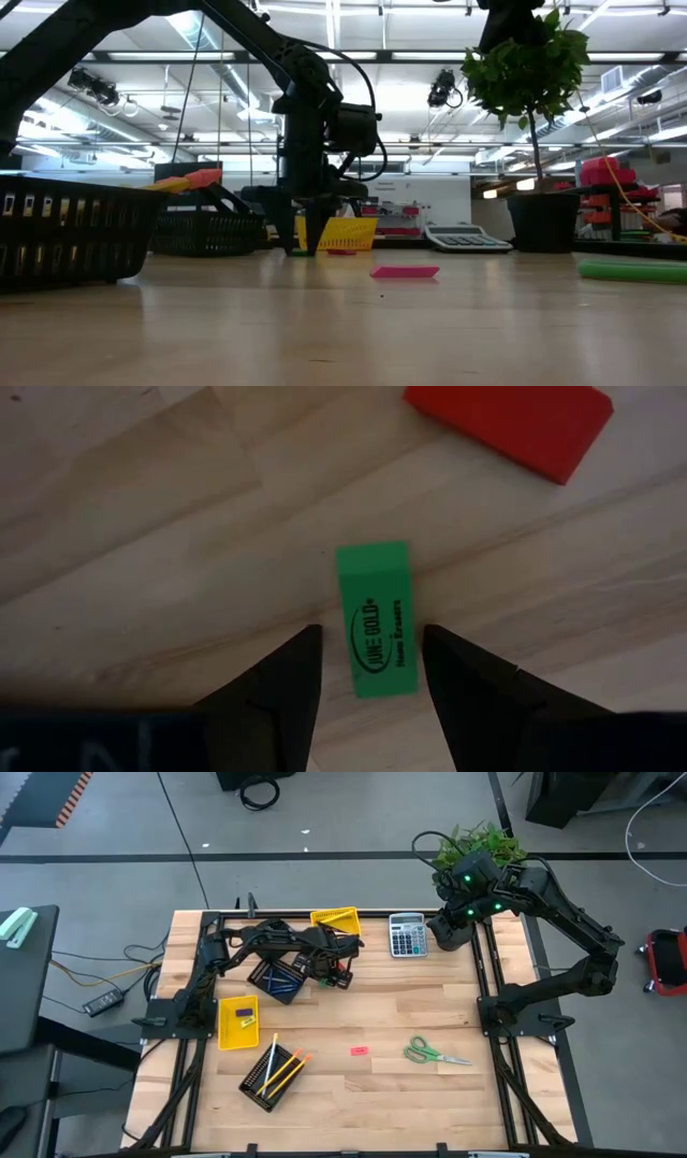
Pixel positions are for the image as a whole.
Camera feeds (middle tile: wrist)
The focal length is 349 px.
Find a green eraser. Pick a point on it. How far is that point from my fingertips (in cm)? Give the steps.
Where the fingertips would meet: at (378, 642), depth ~ 11.0 cm
Green eraser: at (377, 619), depth ~ 10.1 cm
Ahead = object depth - fingertip depth = 10.1 - 11.0 = -0.9 cm
Right of the fingertips ~ -0.1 cm
Down from the fingertips ~ -0.8 cm
Distance = sqrt(ahead**2 + right**2 + down**2) = sqrt((-0.9)**2 + (-0.1)**2 + (-0.8)**2) = 1.2 cm
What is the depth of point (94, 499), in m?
0.093
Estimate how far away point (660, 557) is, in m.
0.100
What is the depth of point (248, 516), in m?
0.095
